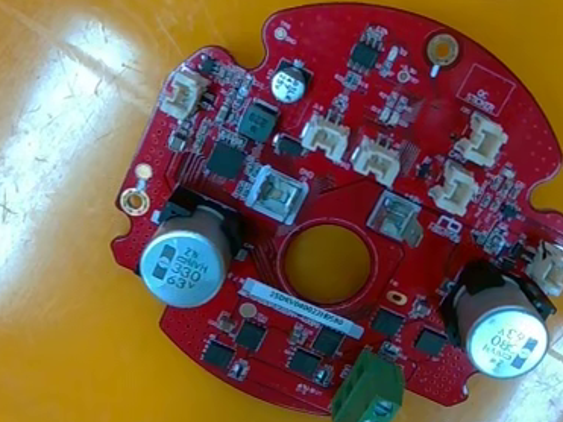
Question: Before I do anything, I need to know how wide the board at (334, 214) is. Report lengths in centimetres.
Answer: 8.4

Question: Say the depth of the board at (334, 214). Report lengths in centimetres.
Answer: 12.3

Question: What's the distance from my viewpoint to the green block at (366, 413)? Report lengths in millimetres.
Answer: 120

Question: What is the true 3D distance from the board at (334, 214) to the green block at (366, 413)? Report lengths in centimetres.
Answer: 4.0

